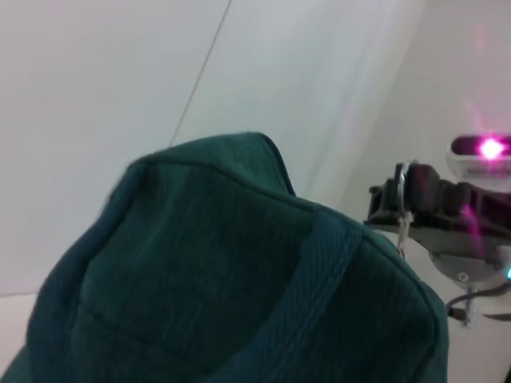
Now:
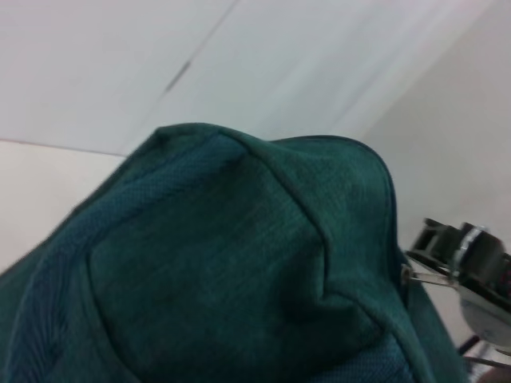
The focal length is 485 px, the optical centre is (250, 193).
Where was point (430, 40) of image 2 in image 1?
[359, 104]
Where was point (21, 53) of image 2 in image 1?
[14, 209]
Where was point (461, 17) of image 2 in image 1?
[378, 78]
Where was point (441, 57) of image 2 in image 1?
[376, 116]
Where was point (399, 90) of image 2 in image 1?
[352, 154]
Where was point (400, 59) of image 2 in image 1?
[340, 127]
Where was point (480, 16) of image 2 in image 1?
[394, 72]
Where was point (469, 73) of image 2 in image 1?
[406, 120]
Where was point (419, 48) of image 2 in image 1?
[353, 113]
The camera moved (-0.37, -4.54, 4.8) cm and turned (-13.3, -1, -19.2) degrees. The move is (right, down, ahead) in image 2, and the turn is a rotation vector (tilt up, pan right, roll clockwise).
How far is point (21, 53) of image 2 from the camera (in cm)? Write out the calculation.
Same point in image 1: (14, 209)
Lens distortion: small
Without the rotation = (14, 209) rotated by (13.3, 1, 19.2) degrees = (43, 17)
Parallax in y = 17 − 53 = -36 px
Pixels from centre = 17 − 193 = -176 px
Depth = (focal length × move down − pixels from centre × move ahead) ÷ parallax = (485 × (-4.54) − (-176) × 4.8) ÷ (-36) = (-2201.9 − (-844.8)) ÷ (-36) = -1357.1 ÷ (-36) = 37.7 cm
